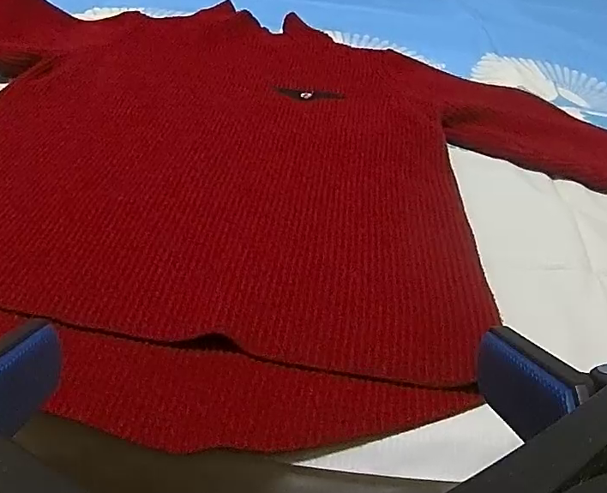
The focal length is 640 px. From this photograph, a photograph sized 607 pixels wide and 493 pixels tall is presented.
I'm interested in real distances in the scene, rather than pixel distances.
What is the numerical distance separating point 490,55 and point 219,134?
48.2 centimetres

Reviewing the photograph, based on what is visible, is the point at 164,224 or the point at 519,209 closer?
the point at 164,224

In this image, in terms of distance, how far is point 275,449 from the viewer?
0.341 m

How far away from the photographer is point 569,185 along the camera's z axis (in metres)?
0.612

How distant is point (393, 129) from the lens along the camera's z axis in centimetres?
63.9

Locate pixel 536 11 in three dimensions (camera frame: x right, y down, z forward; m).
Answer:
(0.453, -0.440, 1.108)

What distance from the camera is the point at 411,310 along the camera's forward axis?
0.435 metres

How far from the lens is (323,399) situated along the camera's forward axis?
37.3 cm

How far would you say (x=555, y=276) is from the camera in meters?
0.492

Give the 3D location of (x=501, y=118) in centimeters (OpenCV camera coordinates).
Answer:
(22.1, -13.8, 67.7)

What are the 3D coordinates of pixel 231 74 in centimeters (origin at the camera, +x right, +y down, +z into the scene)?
(-8.2, -19.6, 70.6)

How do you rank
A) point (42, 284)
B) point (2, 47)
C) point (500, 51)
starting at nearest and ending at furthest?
point (42, 284) → point (2, 47) → point (500, 51)

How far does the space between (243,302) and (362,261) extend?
0.098 m

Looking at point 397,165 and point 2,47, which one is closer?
point 397,165

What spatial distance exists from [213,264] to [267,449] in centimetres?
16.2

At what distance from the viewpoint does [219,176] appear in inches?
21.62

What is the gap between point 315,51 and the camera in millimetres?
769

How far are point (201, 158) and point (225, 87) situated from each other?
150mm

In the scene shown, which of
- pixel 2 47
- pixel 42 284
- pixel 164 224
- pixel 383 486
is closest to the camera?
pixel 383 486

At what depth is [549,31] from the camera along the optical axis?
1033mm

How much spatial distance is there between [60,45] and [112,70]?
11.2 cm

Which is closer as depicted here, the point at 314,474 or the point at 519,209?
the point at 314,474

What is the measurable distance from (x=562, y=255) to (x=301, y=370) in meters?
0.267
